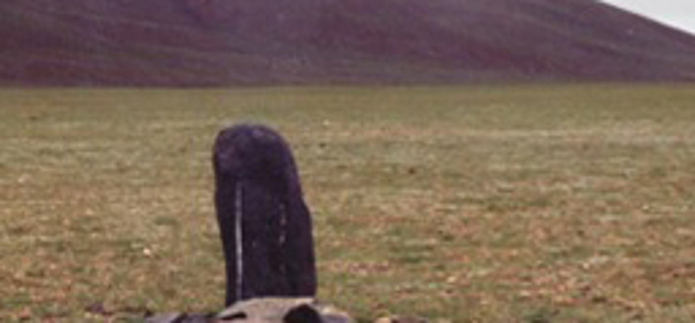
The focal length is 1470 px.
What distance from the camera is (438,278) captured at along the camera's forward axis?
20665 mm

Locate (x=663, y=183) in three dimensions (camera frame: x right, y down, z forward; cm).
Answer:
(756, 52, 3561)

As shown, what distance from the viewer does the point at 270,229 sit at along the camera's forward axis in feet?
57.1

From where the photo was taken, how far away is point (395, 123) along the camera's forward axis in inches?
2661

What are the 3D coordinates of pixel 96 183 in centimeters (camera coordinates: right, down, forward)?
(-617, 54, 3578)

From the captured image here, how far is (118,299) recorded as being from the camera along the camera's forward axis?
18773 millimetres

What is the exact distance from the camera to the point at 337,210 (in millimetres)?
29702

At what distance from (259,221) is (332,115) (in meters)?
59.3

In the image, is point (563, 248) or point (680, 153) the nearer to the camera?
point (563, 248)

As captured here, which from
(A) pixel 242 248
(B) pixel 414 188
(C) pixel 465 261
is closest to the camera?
(A) pixel 242 248

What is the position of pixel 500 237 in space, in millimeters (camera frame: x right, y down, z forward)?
(2601, 1292, 25150)

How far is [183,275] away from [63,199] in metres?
11.3

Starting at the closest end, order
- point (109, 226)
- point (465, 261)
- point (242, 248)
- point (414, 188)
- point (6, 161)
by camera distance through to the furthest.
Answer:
point (242, 248)
point (465, 261)
point (109, 226)
point (414, 188)
point (6, 161)

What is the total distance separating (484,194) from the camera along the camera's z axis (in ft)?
108

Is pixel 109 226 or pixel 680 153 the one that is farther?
pixel 680 153

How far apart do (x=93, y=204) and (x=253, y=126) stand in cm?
1365

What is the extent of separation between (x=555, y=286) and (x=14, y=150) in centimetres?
3139

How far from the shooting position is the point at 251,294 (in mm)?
17416

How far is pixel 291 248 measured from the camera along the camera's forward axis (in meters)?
17.5

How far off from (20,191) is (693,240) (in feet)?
52.5

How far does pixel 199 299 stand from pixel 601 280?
18.4 ft

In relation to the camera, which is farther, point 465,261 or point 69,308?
point 465,261

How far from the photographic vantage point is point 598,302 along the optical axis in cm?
1872
